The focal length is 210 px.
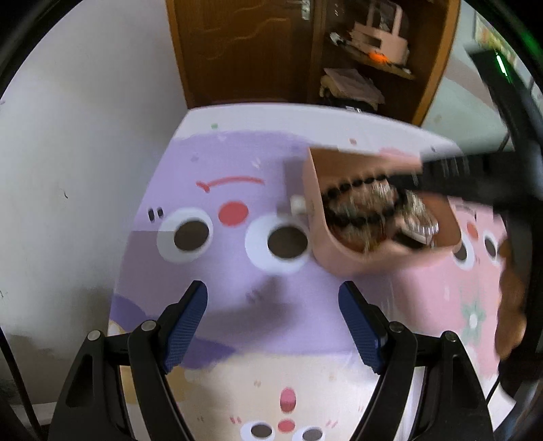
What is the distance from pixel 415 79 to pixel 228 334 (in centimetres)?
104.0

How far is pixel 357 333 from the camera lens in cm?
8.2

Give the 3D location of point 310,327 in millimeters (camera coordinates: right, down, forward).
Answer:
(35, 84, 166)

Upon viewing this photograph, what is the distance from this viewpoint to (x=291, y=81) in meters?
1.13

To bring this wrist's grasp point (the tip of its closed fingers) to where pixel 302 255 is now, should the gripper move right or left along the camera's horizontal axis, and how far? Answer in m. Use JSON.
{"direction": "right", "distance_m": 0.032}

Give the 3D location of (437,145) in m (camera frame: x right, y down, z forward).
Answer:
(0.373, -0.190, 0.326)

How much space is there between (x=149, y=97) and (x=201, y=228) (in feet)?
3.40

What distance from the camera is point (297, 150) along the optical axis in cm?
27.9

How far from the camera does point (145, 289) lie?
0.18 meters

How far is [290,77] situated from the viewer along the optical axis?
109.8 centimetres

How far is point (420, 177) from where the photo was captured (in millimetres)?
129

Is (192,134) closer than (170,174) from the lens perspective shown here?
No

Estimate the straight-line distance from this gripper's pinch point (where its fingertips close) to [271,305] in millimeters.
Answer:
56

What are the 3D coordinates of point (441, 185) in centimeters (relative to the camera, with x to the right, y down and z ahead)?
(13.2, -3.5, 11.8)

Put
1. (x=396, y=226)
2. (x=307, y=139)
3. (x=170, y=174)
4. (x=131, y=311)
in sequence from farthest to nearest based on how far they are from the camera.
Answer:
(x=307, y=139) → (x=170, y=174) → (x=396, y=226) → (x=131, y=311)

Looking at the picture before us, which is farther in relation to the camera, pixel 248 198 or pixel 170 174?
pixel 170 174

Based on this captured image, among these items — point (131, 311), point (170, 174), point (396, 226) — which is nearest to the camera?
point (131, 311)

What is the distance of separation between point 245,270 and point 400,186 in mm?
161

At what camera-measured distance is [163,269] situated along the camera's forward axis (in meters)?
0.19

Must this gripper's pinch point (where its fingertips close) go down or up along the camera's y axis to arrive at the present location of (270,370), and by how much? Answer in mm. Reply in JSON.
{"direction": "down", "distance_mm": 83}

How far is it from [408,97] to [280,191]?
2.975 ft

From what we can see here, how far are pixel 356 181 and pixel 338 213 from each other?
0.156 ft

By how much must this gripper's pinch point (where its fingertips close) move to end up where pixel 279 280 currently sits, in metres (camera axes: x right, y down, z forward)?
(0.009, 0.011, 0.058)

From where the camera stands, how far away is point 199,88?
3.757 feet

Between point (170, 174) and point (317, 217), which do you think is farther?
point (170, 174)

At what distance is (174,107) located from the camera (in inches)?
42.07

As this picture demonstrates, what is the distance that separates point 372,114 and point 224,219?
1.08 m
